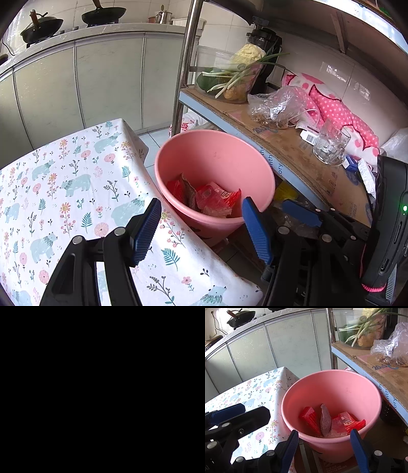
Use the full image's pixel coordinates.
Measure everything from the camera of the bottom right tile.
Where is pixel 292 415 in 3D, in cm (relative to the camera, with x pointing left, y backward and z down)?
(3.6, -27.7, 6.2)

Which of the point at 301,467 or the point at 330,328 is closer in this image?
the point at 301,467

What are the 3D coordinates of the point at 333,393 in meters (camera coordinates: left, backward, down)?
(-0.087, -0.359, 0.008)

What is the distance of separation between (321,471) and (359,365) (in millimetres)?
383

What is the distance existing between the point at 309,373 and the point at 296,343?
333mm

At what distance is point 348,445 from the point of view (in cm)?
17.5

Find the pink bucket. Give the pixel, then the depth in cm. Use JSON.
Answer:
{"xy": [360, 395], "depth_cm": 29.7}

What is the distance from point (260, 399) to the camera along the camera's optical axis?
1.035ft

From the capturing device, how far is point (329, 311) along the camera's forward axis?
16.08 inches

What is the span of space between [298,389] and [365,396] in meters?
0.187

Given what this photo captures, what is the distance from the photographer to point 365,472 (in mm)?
54

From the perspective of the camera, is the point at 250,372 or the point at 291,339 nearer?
the point at 291,339

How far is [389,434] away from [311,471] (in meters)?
0.438

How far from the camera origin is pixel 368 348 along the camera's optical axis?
1.136 feet

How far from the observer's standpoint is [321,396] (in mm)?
367

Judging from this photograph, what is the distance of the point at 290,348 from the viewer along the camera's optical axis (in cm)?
93.6

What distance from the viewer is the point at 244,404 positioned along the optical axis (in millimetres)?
324

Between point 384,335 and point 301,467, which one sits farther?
point 384,335
